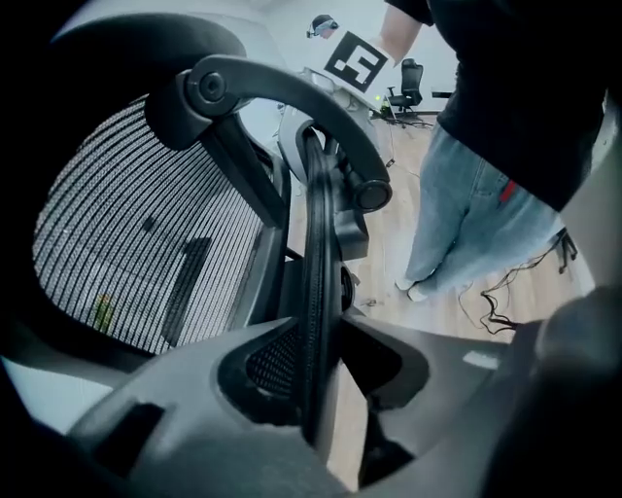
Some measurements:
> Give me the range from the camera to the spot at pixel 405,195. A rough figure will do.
Close to 125 cm.
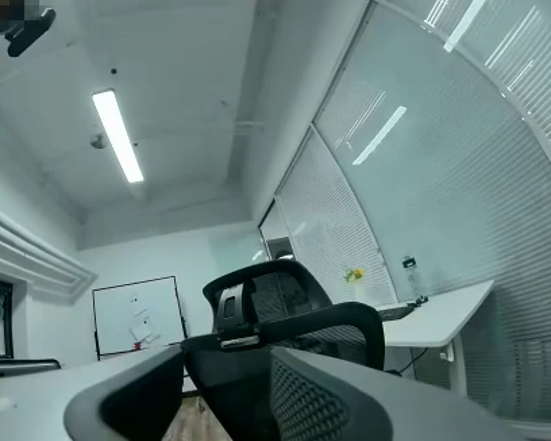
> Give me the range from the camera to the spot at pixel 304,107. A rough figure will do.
Close to 187 cm.
